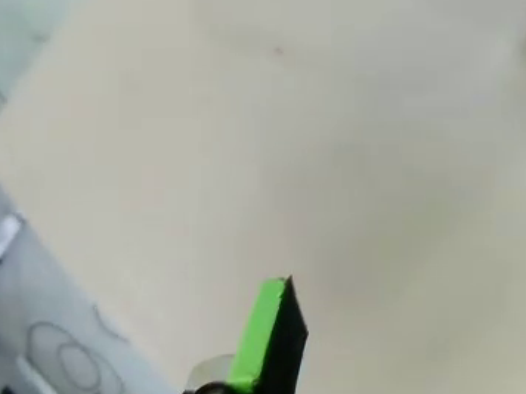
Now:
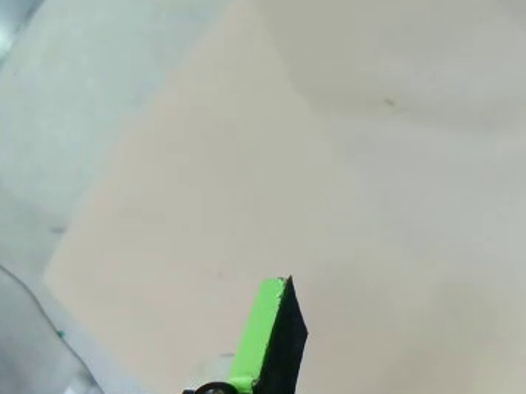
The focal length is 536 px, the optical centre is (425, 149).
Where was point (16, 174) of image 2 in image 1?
out of view
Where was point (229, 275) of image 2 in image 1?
[124, 179]
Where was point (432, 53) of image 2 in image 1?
[332, 11]
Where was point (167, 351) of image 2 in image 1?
[71, 231]
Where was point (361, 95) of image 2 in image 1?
[256, 39]
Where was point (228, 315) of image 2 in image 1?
[120, 212]
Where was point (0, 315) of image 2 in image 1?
out of view
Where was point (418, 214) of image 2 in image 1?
[286, 163]
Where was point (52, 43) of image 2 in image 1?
out of view
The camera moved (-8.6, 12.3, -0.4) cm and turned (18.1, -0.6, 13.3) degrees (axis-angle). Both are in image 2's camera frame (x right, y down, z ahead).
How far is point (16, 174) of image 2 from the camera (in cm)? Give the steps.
Match in image 1: out of view, so can't triangulate
Depth by eye: about 137.9 cm
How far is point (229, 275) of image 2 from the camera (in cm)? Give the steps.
Match in image 1: (124, 179)
Lens distortion: too large to triangulate
Depth by eye: about 41.1 cm
